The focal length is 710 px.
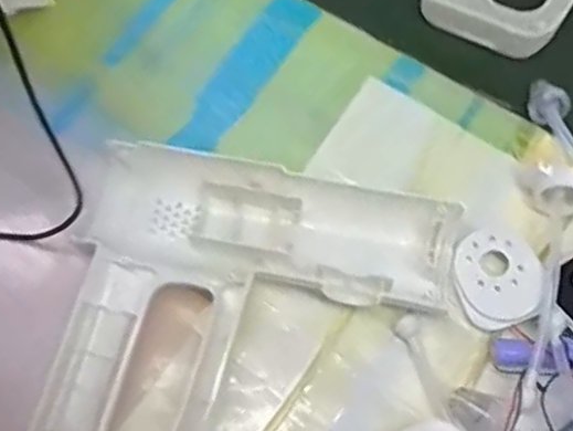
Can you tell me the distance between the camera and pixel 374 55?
45.4cm

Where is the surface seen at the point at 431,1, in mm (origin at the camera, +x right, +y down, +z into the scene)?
(95, -141, 476)

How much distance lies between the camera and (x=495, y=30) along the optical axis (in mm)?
471

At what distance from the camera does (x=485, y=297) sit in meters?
0.398

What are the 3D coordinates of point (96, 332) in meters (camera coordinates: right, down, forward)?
(-0.104, 0.064, 0.384)

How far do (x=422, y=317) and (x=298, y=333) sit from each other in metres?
0.070

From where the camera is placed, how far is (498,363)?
0.387m

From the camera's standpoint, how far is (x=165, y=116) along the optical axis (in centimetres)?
44.6

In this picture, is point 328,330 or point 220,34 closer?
point 328,330

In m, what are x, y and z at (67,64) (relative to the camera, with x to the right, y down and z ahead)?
(-0.141, -0.097, 0.455)

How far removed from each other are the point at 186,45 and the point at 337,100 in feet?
0.355

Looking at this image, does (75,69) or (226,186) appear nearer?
(226,186)

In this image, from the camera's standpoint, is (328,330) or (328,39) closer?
(328,330)

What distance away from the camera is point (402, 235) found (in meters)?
0.407

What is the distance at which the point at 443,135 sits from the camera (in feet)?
1.434

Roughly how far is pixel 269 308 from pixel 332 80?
5.95 inches

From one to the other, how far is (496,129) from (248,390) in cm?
22.2

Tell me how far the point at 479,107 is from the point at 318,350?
0.187 meters

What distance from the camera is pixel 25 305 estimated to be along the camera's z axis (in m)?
0.436

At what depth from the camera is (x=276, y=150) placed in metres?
0.435

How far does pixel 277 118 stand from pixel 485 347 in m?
0.183
